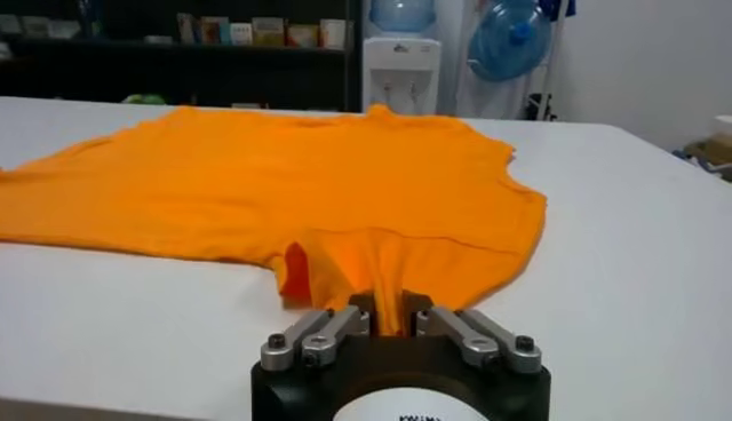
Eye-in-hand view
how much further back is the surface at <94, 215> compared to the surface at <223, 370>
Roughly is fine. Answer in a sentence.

Compared with the surface at <223, 370>, the surface at <94, 215> is farther from the lens by 14cm.

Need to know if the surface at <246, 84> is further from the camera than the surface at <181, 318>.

yes

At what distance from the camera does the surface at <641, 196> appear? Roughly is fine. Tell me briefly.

From the lens, the surface at <641, 196> is about 38cm away.

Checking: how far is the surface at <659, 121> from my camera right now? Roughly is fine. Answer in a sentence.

From the viewpoint of this photo, the surface at <659, 121> is 181cm away.

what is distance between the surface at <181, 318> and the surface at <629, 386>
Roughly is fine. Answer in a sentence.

The 3D distance between the surface at <181, 318> and the surface at <629, 386> comes to 24cm.

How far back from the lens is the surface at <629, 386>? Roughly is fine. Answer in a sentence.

The image puts the surface at <629, 386> at a depth of 18cm.

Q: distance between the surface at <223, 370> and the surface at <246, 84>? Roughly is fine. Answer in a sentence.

The surface at <223, 370> and the surface at <246, 84> sit about 194cm from each other.

